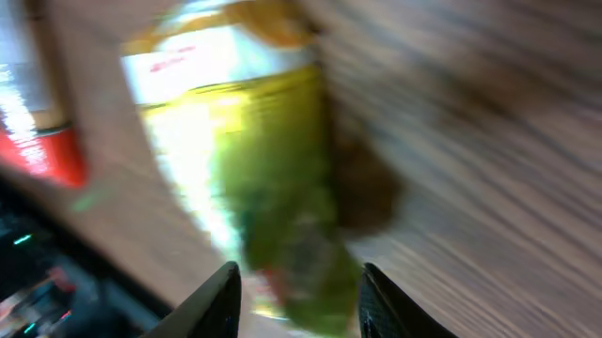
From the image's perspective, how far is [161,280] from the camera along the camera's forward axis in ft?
1.028

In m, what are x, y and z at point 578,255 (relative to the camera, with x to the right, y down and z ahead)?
(0.103, 0.032, 0.111)

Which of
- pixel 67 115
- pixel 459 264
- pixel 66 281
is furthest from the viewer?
pixel 66 281

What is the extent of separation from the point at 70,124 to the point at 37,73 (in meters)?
0.046

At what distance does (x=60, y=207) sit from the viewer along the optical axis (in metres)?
0.337

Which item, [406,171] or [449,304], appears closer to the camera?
[406,171]

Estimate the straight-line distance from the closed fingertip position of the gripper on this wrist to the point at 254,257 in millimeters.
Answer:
15

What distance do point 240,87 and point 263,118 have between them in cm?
1.1

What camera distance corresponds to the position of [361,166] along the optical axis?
0.436ft

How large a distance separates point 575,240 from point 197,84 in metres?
0.139

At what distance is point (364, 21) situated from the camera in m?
0.103

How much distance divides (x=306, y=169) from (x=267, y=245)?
1.11 inches

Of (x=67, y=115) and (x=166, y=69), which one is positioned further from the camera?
(x=67, y=115)

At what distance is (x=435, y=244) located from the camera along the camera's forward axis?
137 millimetres

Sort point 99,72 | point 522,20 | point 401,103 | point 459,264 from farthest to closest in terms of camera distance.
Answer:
point 99,72 > point 459,264 > point 401,103 > point 522,20

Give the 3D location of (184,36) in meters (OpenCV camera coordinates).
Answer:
(-0.032, -0.037, 0.085)

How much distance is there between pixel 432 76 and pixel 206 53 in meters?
0.073

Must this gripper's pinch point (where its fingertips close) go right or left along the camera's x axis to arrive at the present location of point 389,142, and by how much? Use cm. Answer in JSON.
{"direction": "right", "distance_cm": 3.7}

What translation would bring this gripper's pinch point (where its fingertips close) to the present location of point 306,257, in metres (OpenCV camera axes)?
(0.003, -0.003, 0.012)

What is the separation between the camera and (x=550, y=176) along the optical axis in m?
0.101

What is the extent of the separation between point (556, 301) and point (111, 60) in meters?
0.246

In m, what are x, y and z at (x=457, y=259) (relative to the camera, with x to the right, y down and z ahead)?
(0.071, 0.041, 0.136)

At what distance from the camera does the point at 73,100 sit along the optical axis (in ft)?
0.691

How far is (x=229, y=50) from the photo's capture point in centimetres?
8.3

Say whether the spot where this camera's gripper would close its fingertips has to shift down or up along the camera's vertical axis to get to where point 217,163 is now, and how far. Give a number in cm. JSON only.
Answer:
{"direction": "up", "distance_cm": 3.6}

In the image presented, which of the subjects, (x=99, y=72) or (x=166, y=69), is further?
(x=99, y=72)

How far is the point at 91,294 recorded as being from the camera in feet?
1.217
